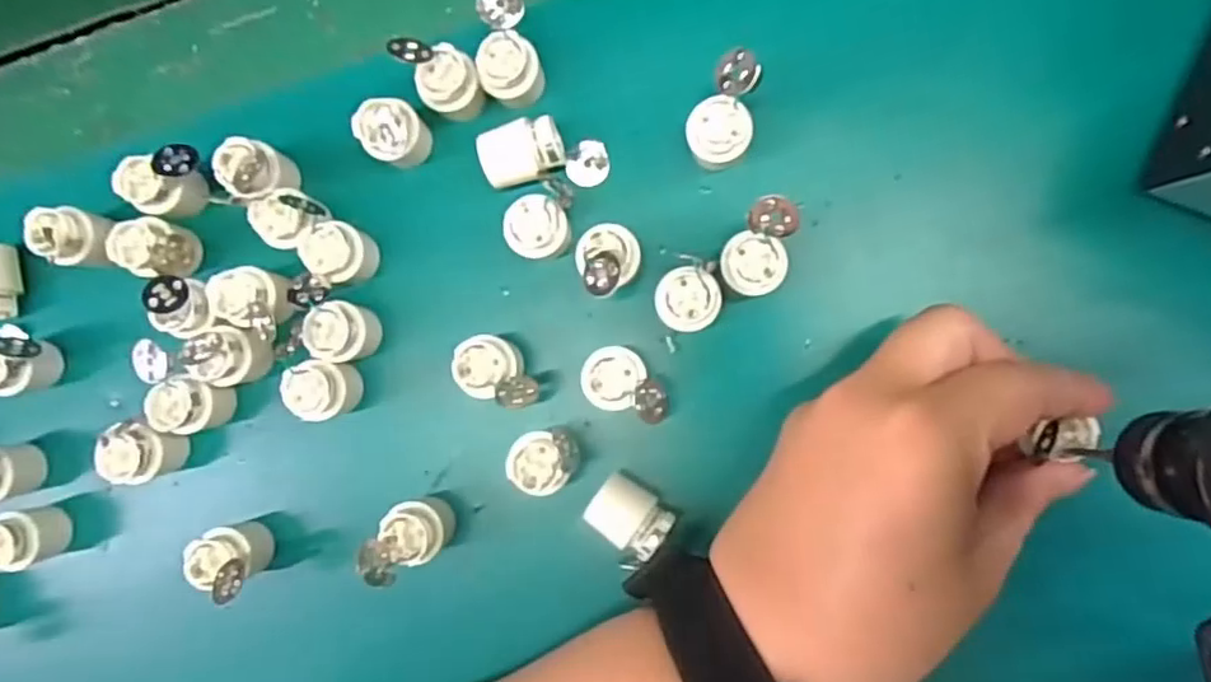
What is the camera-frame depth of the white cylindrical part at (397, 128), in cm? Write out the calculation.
Opposite edges: (352, 133), (432, 133)
Real size across the line of sight ≈ 2.9 cm
Apparent size = 432 - 352 = 80 px
Focal length ≈ 750 px
Distance = focal length * real size / apparent size = 750 * 2.9 / 80 = 27.2 cm
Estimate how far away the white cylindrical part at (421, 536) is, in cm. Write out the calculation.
Opposite edges: (377, 531), (455, 531)
Real size across the line of sight ≈ 2.8 cm
Apparent size = 455 - 377 = 78 px
Distance = focal length * real size / apparent size = 750 * 2.8 / 78 = 26.9 cm
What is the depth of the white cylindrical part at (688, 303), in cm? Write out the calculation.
Opposite edges: (653, 299), (722, 299)
Real size across the line of sight ≈ 2.4 cm
Apparent size = 722 - 653 = 69 px
Distance = focal length * real size / apparent size = 750 * 2.4 / 69 = 26.1 cm
